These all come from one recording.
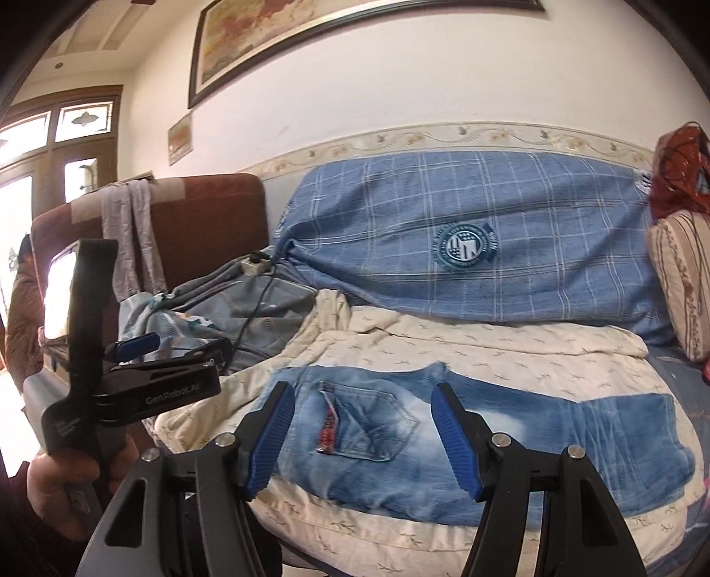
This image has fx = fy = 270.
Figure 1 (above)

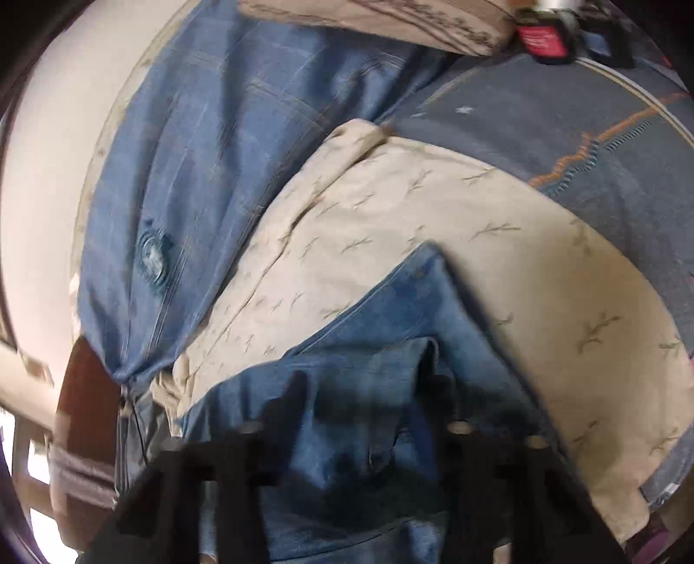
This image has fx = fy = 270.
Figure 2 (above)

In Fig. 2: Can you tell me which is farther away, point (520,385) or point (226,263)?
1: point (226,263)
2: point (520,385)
1
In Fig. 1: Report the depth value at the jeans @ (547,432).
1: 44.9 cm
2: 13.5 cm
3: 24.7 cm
3
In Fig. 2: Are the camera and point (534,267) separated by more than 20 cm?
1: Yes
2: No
2
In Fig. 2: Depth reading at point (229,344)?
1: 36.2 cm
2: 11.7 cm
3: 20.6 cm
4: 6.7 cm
1
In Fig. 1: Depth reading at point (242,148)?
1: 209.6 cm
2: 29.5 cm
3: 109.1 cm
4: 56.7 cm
3
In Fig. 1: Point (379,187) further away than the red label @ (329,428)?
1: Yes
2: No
1
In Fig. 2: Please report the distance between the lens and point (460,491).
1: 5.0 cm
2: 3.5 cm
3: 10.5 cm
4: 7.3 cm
1
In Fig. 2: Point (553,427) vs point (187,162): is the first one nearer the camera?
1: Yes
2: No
1
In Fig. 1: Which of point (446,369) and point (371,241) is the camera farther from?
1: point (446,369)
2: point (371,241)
2
